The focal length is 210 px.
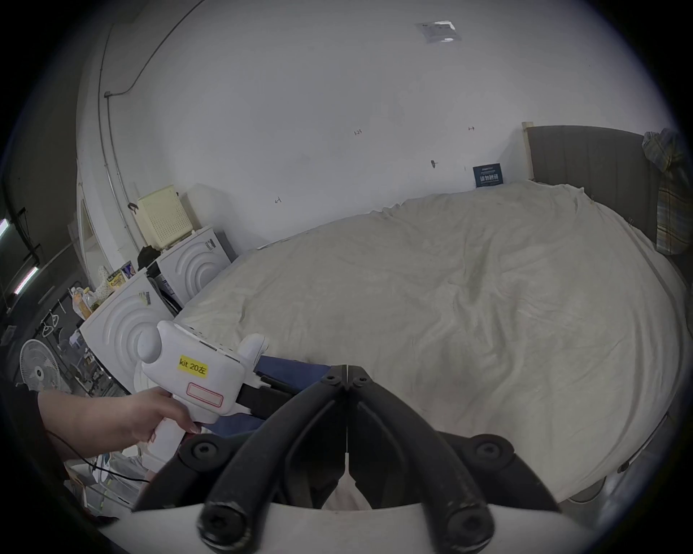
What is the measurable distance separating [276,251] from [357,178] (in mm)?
608

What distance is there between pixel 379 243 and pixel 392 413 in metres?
0.623

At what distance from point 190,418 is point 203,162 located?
174.6cm

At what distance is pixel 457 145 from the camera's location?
837 millimetres

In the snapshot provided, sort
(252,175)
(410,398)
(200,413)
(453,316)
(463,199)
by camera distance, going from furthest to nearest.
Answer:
(252,175) > (463,199) > (453,316) > (410,398) > (200,413)

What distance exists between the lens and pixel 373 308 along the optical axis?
0.407m

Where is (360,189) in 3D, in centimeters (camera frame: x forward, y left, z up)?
(110.7, -8.0, 50.4)

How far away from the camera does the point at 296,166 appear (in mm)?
1102

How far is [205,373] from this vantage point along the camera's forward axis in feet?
0.509

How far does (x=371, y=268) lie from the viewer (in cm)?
54.2

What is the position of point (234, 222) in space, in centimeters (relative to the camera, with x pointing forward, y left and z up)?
(142.5, 87.7, 43.0)

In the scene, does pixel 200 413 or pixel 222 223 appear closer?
pixel 200 413

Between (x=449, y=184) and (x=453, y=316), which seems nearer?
(x=453, y=316)

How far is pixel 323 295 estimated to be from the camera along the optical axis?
1.699ft

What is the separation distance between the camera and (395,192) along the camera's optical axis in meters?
1.070

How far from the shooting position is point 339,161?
104.1 cm

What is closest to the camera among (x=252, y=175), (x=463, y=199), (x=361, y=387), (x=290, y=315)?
(x=361, y=387)

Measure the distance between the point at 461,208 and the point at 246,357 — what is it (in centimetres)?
82.1

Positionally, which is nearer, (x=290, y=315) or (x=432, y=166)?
(x=290, y=315)

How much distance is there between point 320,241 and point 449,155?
826 mm

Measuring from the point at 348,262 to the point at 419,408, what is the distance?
468 mm

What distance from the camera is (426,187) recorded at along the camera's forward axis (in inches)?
39.73

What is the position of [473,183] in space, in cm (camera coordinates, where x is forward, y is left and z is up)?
(92.0, -70.3, 52.3)
